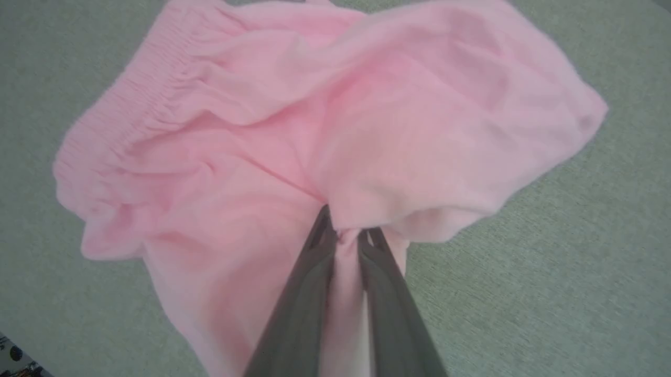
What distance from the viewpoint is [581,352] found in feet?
0.474

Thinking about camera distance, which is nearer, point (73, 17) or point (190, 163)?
point (190, 163)

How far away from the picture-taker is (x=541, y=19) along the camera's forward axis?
166 millimetres

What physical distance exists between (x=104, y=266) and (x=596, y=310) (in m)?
0.301

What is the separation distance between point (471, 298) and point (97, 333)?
23.6 cm

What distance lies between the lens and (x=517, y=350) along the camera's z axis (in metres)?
0.145

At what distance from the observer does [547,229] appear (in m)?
0.150

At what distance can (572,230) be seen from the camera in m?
0.150

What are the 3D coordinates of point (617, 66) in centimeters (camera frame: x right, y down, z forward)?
(18.6, -8.1, 16.3)

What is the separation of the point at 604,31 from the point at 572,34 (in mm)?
26

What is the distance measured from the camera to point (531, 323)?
146 mm

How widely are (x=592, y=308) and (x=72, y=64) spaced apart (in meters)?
0.361

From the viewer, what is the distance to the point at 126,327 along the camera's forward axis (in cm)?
16.0

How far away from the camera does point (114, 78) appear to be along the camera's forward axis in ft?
0.530

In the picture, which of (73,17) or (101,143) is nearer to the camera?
(101,143)

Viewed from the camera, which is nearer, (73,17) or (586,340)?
(586,340)

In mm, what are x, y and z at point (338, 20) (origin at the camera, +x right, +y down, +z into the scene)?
(1, -94, 144)

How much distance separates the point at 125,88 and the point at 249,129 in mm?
79

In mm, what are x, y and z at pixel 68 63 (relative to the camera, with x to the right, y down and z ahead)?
(-180, -84, 164)

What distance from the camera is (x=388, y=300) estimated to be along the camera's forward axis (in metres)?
0.066

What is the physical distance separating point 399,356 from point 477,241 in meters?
0.117
